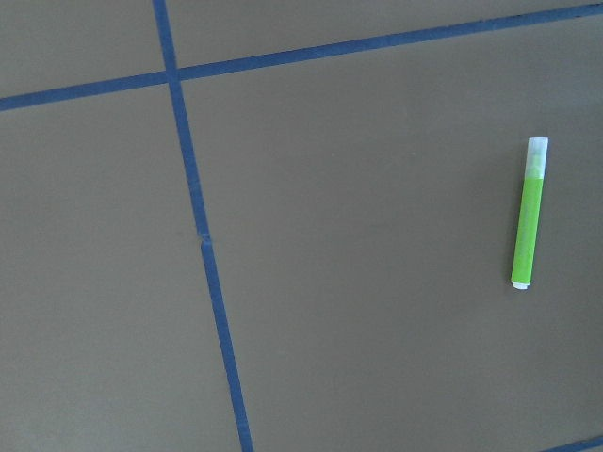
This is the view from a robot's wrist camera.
From the viewpoint of this photo, the spot at pixel (393, 160) is 38.0 cm away.
The depth of the spot at pixel (548, 397) is 41.0 cm.
The distance between the lens and the spot at pixel (252, 220) is 37.3 cm.
The depth of the spot at pixel (440, 47) is 37.5 cm.
